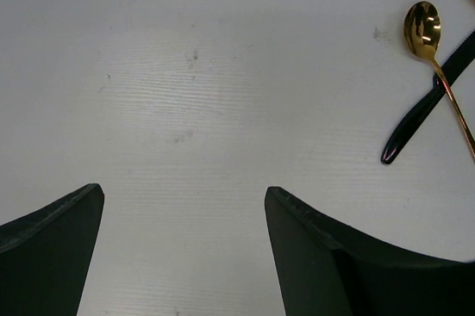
Q: How far should you strafe to line up with the dark serrated knife? [inches] Leave out the unit. Count left as positive.
A: -10.7
Q: You're trying to reach the gold handle seen at column 466, row 131. Move left or right?
A: right
Q: I want to know the distance between the gripper fingertips and the gold spoon seen at column 421, row 21. [inches] Leave out the unit.
A: 12.5
Q: Give the along-axis distance from the fingertip plane to the gold handle seen at column 466, row 131. [inches] Leave out the unit.
A: 5.8
Q: How much does the wrist need to advance for the fingertips to be even with the dark serrated knife? [inches] Leave out the unit.
A: 8.2
